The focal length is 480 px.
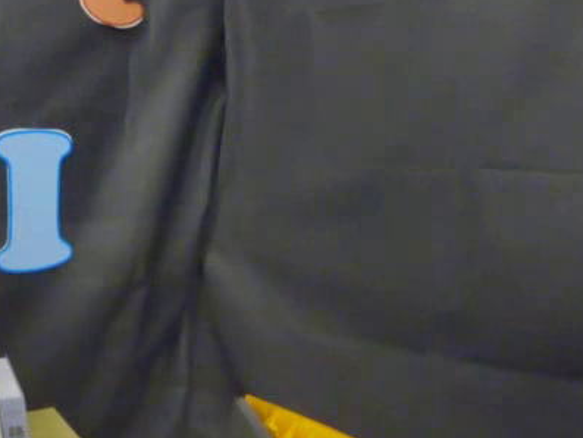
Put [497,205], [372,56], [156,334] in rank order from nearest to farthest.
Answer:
1. [497,205]
2. [372,56]
3. [156,334]

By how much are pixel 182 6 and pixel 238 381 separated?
1023mm

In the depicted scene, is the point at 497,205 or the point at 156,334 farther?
the point at 156,334

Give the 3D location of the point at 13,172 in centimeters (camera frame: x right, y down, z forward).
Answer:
(-50.9, -10.1, 75.1)

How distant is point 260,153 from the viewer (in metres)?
1.043

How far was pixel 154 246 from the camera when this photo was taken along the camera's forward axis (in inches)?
39.45

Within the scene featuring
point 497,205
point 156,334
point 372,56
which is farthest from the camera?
point 156,334

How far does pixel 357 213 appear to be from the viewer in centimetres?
91.4

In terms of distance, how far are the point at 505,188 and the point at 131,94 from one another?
2.551 ft

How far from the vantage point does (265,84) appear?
3.405 feet

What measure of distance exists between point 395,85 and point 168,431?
110.4cm

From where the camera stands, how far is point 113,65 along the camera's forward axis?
0.895m

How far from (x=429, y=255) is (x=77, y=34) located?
84.0cm

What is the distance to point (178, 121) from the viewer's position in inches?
39.09

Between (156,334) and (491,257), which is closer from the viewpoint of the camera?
(491,257)

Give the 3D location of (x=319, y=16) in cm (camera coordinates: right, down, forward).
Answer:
(9.6, -49.1, 95.5)

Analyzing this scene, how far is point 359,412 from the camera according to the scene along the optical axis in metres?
0.874

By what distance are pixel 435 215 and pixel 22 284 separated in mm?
796

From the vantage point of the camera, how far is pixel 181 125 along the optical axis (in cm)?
100.0

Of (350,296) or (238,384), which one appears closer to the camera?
(350,296)

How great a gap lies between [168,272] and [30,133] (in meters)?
0.474

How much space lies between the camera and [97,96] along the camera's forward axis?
2.864 ft

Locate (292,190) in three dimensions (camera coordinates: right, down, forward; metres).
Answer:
(0.004, -0.068, 0.997)
